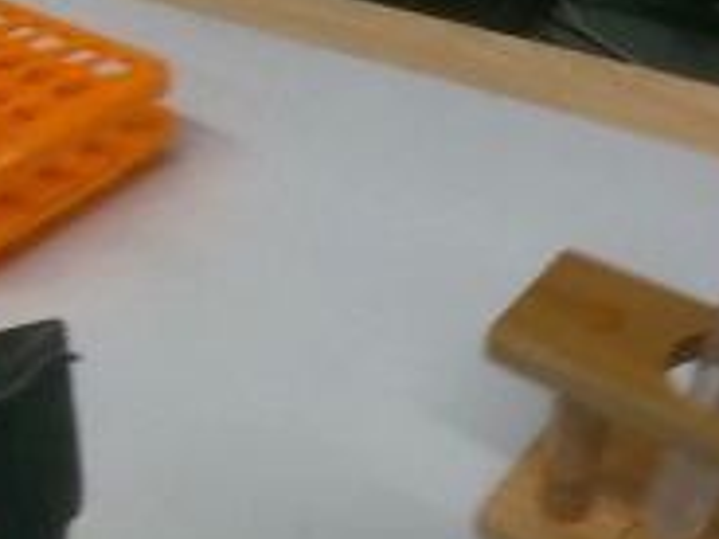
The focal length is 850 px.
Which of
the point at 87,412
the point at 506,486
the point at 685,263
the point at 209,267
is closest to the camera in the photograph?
the point at 506,486

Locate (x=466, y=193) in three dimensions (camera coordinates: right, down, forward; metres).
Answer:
(0.046, -0.032, 0.362)

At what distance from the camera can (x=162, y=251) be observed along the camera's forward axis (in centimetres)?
34.7

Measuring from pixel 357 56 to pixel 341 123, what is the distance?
0.11m

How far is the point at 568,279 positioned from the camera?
0.19m

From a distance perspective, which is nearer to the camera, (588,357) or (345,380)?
(588,357)

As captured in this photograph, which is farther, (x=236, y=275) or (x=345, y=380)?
(x=236, y=275)

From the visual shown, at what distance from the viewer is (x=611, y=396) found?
0.545 ft

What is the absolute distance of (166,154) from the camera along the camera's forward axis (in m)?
0.40

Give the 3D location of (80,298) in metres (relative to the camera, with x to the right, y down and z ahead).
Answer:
(-0.106, 0.012, 0.329)

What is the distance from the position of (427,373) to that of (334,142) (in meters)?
0.15

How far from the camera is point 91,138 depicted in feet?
1.22

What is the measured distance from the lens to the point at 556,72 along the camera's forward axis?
18.75 inches

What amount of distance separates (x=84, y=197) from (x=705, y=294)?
0.857 feet

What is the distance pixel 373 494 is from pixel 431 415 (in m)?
0.03

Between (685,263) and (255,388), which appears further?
(685,263)

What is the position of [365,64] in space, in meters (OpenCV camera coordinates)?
(0.004, -0.108, 0.455)

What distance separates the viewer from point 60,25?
0.41 metres

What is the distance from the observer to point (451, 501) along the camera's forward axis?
9.68 inches

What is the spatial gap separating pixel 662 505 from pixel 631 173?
0.660 feet

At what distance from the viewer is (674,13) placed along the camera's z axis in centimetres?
185.3

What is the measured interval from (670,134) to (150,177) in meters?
0.25

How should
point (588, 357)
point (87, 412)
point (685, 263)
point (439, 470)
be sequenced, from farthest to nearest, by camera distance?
point (685, 263) → point (87, 412) → point (439, 470) → point (588, 357)
